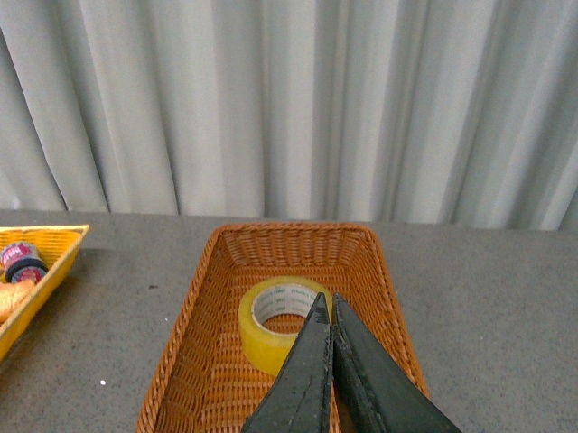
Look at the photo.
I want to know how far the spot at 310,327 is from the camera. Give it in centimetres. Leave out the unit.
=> 8.2
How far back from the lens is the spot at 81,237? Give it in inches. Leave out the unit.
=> 21.1
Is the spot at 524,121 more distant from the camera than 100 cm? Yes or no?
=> no
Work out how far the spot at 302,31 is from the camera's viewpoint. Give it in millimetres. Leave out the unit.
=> 544
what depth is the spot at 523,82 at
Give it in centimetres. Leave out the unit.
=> 57.5
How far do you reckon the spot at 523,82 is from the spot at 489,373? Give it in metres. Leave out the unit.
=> 0.457
